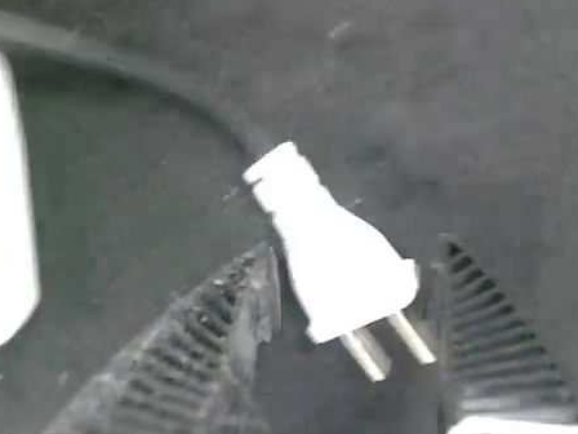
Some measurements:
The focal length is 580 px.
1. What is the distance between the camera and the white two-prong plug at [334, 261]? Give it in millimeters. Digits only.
121
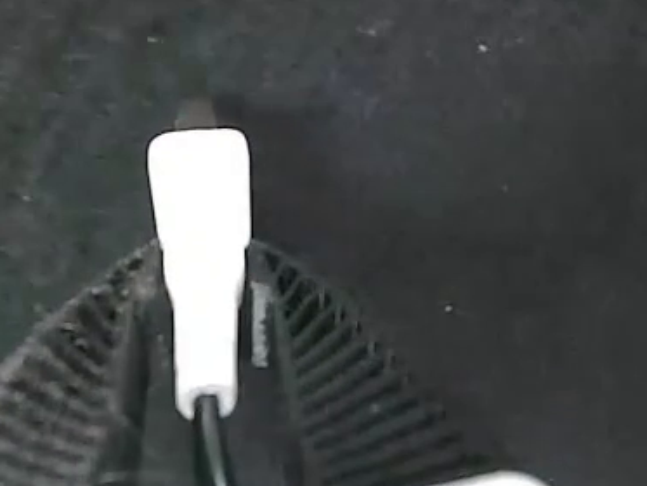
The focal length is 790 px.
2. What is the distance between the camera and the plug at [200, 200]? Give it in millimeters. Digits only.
120
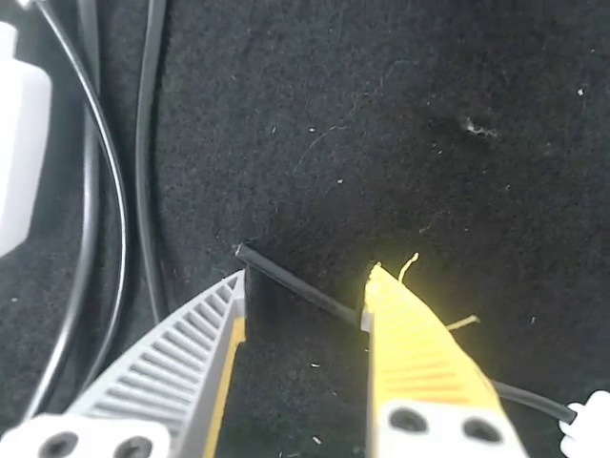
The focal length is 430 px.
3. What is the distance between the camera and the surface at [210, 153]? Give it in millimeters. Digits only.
130
